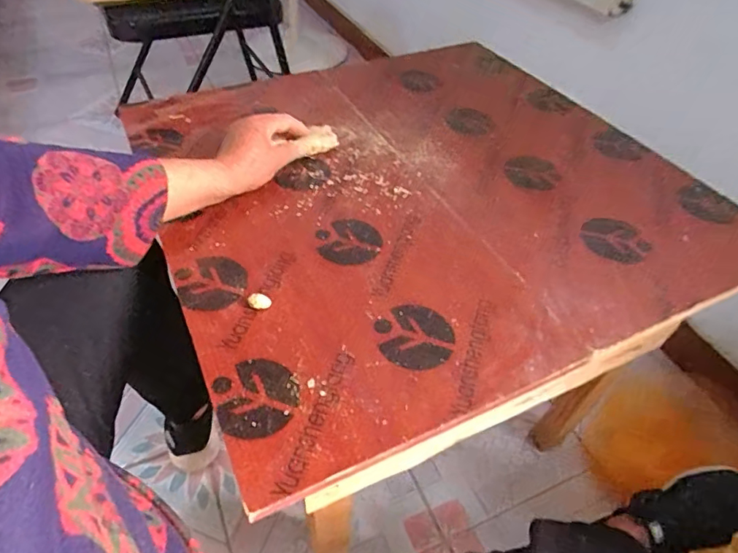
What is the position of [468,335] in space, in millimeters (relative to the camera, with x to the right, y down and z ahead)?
(90, 54, 455)

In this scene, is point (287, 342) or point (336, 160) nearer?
point (287, 342)

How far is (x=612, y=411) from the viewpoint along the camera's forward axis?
3.180 feet

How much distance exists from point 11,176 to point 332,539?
55.7 centimetres

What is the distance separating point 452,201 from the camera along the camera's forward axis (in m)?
0.58

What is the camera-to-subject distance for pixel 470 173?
2.035ft

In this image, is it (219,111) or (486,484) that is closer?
(219,111)

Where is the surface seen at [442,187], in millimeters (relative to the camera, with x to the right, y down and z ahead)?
(89, -108, 600)

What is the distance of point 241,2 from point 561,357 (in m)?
1.17

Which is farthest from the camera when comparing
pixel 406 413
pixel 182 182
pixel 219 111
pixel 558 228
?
pixel 219 111

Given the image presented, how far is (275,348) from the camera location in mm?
423

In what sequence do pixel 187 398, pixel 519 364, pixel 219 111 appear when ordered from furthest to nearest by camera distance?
pixel 187 398
pixel 219 111
pixel 519 364

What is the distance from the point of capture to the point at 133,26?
1.12m

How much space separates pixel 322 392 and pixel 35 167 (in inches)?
10.91

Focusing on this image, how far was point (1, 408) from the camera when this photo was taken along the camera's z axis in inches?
7.77

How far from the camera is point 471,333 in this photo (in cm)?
45.7

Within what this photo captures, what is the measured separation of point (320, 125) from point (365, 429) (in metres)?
0.43

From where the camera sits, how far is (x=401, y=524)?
790 millimetres

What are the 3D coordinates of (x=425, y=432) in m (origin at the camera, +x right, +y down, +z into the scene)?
(0.043, 0.120, 0.381)

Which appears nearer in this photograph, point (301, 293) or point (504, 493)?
point (301, 293)

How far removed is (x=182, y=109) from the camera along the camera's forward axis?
685mm

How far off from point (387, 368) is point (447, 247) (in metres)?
0.17

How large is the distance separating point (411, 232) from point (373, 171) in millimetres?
114
